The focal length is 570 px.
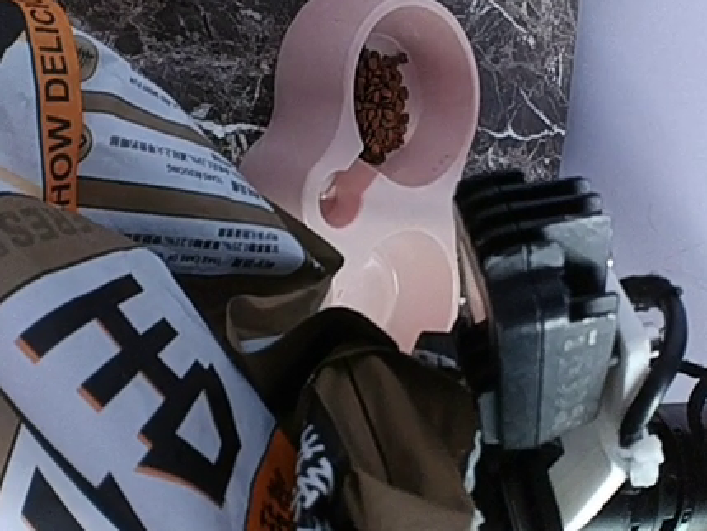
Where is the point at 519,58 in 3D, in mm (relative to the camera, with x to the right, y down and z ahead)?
(164, -207, 522)

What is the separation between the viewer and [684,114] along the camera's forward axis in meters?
0.578

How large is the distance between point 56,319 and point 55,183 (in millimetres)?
45

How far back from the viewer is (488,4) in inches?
18.54

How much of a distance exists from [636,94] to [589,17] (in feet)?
0.428

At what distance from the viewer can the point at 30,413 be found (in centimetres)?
7.2

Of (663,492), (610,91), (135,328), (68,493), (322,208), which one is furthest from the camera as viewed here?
(610,91)

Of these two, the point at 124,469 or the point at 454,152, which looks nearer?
the point at 124,469

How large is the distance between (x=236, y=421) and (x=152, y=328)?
0.075 ft

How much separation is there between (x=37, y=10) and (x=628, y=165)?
668mm

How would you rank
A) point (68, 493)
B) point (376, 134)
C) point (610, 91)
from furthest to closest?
point (610, 91) > point (376, 134) > point (68, 493)

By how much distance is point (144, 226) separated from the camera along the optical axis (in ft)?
0.457

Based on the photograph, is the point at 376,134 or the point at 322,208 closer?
the point at 322,208

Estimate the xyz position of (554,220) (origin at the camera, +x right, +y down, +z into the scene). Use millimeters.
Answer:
(32, -7, 85)

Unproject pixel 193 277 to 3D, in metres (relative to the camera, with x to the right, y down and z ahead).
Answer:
(-0.045, 0.003, 0.157)

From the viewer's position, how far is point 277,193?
31.8 cm

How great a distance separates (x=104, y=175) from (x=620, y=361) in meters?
0.121

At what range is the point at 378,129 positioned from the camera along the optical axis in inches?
14.93

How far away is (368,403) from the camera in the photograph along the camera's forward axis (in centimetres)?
10.0

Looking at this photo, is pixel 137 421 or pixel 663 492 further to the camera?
pixel 663 492

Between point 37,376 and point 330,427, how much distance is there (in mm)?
48

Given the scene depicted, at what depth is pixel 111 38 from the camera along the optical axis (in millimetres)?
262

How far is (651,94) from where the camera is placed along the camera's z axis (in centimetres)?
60.7
